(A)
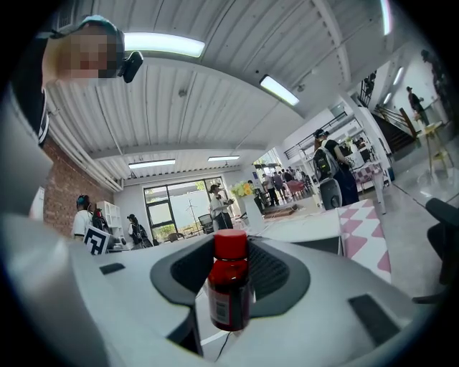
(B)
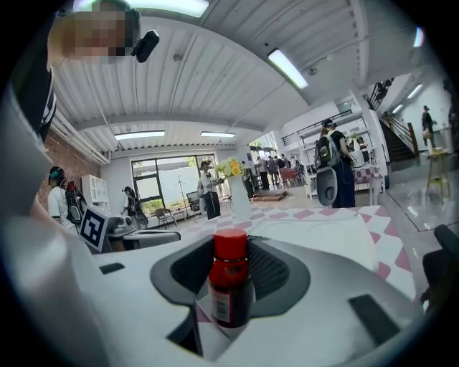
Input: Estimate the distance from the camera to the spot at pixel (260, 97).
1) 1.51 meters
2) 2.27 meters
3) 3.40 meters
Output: 2
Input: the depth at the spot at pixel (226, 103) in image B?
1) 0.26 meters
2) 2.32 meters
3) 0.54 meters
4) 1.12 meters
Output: 2
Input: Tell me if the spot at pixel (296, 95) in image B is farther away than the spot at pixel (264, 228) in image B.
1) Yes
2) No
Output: 1
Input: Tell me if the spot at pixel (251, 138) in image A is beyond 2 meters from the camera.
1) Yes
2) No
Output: 1
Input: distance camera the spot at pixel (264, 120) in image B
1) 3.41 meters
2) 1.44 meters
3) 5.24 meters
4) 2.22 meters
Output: 1
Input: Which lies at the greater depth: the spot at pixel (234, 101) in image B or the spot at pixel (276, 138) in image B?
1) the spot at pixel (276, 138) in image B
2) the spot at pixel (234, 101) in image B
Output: 1
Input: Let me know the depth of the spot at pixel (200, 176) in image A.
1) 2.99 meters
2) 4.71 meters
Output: 2
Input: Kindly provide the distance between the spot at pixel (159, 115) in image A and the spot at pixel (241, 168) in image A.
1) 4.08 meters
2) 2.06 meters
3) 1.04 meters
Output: 1
